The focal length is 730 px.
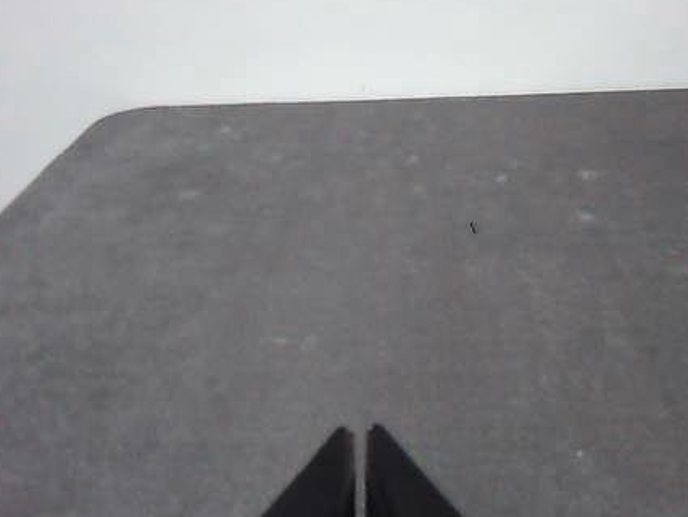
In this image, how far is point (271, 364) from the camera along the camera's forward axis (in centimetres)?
37.0

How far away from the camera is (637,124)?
0.623m

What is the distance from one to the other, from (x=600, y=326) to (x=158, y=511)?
23.6cm

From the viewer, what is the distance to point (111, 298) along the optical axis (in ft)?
1.422

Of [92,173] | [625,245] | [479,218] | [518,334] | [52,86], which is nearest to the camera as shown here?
[518,334]

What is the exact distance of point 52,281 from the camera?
0.454 metres

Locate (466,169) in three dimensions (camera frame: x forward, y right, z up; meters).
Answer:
(0.566, 0.095, 0.069)

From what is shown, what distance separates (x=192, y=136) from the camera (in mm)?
665

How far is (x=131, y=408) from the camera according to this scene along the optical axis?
1.140ft

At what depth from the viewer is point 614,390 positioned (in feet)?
1.110

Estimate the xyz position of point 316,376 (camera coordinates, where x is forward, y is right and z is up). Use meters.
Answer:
(0.360, -0.014, -0.058)

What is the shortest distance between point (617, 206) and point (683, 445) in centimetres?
22.6

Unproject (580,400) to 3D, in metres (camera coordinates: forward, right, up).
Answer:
(0.334, 0.109, -0.065)

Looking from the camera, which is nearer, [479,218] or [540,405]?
[540,405]

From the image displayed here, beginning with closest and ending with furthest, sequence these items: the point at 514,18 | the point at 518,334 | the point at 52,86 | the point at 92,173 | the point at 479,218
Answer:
the point at 518,334 → the point at 479,218 → the point at 92,173 → the point at 514,18 → the point at 52,86

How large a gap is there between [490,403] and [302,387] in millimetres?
90

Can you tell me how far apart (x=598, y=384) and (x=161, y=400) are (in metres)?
0.208

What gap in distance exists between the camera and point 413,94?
0.709 metres

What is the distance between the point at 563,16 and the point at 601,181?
0.205 m

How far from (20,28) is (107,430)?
19.68 inches

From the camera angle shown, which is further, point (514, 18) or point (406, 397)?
point (514, 18)

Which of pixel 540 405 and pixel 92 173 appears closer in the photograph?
pixel 540 405

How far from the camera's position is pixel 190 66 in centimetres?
70.6
